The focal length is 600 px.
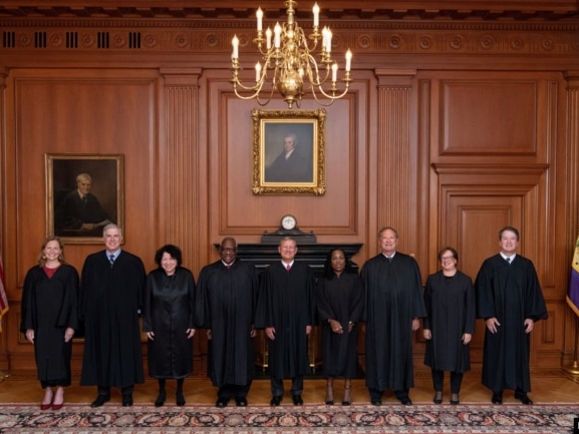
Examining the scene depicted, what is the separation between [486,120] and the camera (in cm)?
805

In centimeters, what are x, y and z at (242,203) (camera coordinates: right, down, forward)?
(-63, -17, 806)

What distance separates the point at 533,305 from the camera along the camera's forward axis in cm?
671

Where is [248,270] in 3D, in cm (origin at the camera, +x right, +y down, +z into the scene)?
(-45, 59, 663)

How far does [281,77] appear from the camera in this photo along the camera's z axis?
4.41 m

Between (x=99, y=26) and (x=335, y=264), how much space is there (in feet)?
14.6

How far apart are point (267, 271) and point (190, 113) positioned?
8.52 feet

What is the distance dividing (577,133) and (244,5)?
4693mm

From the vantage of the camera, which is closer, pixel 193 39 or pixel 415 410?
pixel 415 410

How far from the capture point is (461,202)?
809 cm

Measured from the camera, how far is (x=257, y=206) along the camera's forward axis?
317 inches

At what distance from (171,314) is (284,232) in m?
2.05

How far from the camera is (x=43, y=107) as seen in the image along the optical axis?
314 inches

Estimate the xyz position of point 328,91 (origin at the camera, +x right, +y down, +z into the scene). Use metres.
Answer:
(0.52, -1.66, 7.95)

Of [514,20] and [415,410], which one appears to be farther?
[514,20]

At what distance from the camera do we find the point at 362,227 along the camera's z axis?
805cm

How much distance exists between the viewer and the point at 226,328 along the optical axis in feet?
21.5

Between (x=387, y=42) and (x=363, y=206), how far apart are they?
2.21 meters

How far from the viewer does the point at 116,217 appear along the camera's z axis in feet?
26.1

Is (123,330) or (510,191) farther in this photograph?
(510,191)

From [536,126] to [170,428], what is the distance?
19.6 ft
